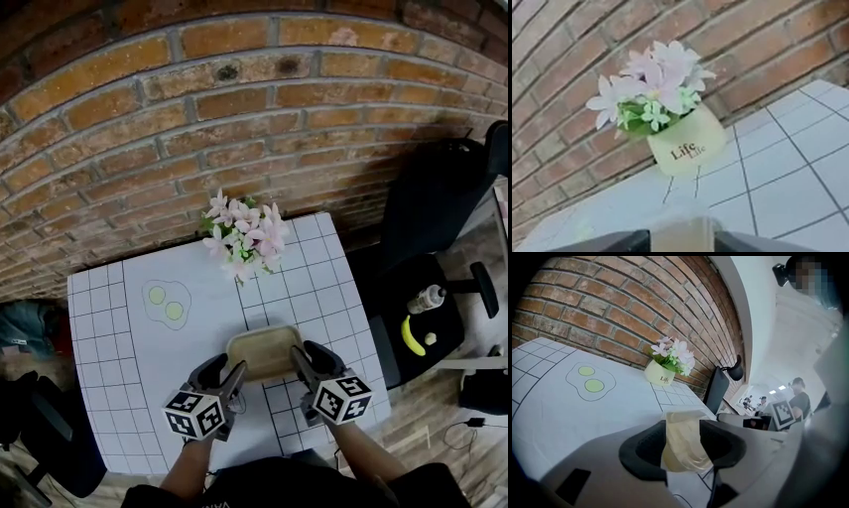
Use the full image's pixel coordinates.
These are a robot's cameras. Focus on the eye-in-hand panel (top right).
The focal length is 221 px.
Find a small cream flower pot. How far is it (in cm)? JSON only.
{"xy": [687, 148], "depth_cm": 33.1}
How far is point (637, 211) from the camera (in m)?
0.324
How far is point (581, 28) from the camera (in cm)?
41.8
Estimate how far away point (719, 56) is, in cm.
39.9
